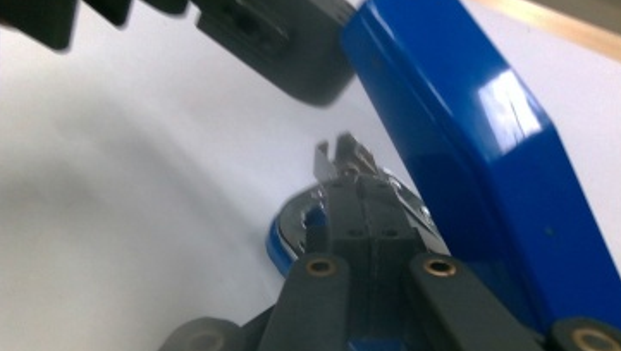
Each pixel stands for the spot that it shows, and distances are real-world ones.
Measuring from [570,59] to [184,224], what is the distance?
0.261 meters

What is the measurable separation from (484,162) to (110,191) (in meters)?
0.150

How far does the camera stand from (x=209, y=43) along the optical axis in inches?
9.96

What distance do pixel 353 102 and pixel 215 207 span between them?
0.098 metres

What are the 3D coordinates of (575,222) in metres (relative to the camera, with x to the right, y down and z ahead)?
(0.052, 0.009, 0.070)

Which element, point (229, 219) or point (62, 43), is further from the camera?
point (229, 219)

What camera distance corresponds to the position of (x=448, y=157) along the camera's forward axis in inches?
2.95

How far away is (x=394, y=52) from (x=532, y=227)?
0.043m

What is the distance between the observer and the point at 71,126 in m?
0.191

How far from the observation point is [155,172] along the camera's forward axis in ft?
0.558

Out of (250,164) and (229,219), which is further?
(250,164)

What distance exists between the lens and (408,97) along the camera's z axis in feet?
0.247

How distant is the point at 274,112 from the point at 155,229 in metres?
0.087

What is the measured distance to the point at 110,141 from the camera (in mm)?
184

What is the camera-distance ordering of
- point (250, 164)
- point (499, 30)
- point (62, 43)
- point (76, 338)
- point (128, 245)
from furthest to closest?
1. point (499, 30)
2. point (250, 164)
3. point (128, 245)
4. point (76, 338)
5. point (62, 43)

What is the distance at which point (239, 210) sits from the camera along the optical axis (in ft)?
0.509

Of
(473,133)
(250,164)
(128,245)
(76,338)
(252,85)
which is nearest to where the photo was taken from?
(473,133)

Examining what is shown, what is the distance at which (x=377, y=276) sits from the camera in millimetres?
69

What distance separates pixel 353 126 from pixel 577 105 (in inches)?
5.19

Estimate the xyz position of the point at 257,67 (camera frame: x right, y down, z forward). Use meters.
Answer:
(-0.013, -0.027, 0.094)

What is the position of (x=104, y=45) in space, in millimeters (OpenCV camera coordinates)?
(-135, -85, 249)

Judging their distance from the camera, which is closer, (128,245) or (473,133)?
(473,133)

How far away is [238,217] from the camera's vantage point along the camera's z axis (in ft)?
0.500
